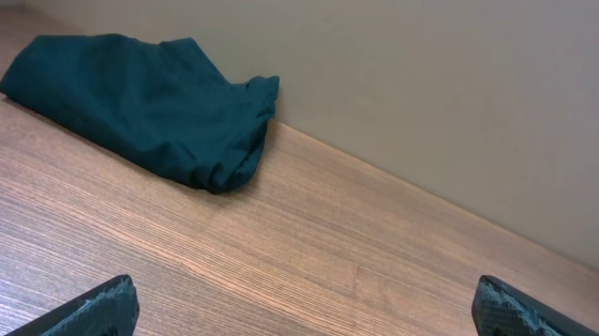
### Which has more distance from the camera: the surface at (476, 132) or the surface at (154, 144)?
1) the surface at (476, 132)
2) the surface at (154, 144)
1)

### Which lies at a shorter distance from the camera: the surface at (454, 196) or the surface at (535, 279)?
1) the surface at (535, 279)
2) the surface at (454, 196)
1)

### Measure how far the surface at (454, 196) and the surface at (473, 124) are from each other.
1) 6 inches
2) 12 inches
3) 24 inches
1)

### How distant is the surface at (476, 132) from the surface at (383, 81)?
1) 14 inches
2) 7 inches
2)

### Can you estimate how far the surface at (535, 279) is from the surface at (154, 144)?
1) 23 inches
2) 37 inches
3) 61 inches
1)

